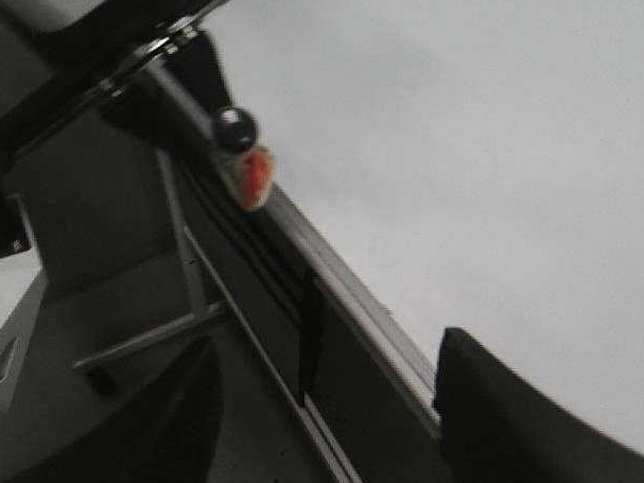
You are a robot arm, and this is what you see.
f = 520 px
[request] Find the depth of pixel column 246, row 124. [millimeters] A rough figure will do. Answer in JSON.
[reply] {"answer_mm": 176}
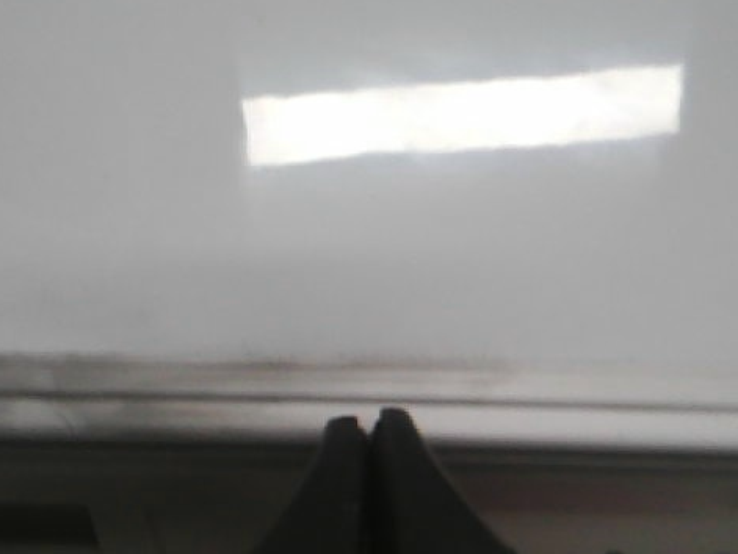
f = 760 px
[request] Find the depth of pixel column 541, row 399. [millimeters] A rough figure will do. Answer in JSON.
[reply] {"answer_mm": 186}
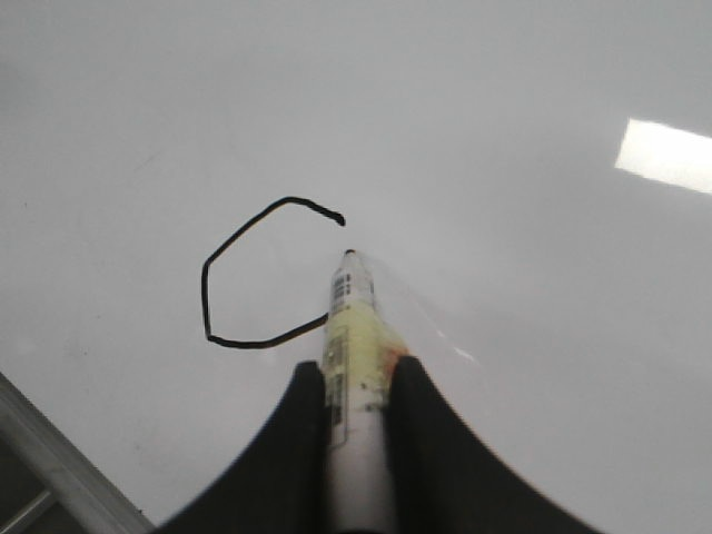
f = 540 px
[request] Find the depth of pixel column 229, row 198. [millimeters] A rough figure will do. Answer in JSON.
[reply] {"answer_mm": 240}
